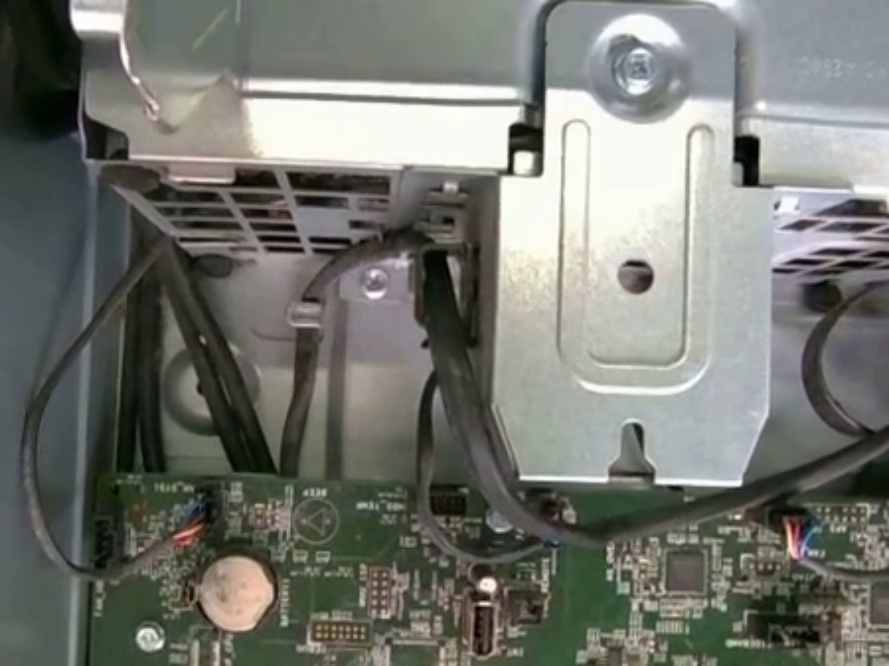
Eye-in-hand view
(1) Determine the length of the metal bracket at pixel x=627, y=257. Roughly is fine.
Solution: Best guess, 3 inches.
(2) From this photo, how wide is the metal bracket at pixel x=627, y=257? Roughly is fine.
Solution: My estimate is 2 inches.
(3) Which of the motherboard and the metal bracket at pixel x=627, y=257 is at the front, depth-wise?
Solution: I'd say the metal bracket.
